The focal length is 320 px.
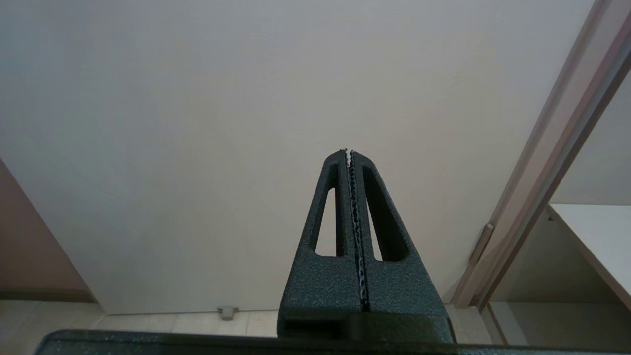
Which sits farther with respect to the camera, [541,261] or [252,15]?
[541,261]

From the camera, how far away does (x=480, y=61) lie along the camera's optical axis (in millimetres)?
467

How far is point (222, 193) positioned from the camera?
0.61 metres

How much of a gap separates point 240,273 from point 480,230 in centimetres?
55.9

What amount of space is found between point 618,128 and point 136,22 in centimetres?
76.0

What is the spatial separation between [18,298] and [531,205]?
132.4cm

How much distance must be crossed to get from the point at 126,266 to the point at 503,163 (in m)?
0.84

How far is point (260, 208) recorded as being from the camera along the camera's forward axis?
2.078 feet

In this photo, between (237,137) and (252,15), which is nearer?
(252,15)

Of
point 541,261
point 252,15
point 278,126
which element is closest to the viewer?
point 252,15

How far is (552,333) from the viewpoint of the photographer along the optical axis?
2.483 ft

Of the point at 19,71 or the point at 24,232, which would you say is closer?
the point at 19,71

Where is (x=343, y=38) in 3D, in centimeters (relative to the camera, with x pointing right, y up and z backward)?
(3.9, 19.9, -44.4)

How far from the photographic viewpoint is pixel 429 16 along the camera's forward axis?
42.8 cm

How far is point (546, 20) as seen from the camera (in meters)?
0.43

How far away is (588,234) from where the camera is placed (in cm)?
56.4

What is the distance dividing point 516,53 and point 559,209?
33.3 cm

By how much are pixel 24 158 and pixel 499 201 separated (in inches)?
35.29

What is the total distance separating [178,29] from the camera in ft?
1.42

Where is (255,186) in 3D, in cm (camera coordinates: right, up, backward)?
(-11.4, -1.3, -60.0)

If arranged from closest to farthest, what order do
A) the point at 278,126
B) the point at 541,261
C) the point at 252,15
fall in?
the point at 252,15 → the point at 278,126 → the point at 541,261

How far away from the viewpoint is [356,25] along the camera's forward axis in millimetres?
433

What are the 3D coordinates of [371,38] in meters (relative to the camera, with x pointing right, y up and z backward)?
(0.079, 0.200, -0.444)
